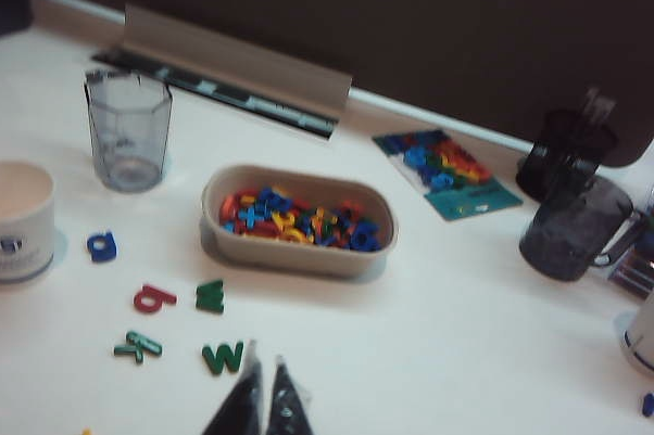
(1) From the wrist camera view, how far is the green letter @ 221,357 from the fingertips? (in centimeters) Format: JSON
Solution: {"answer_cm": 31.6}
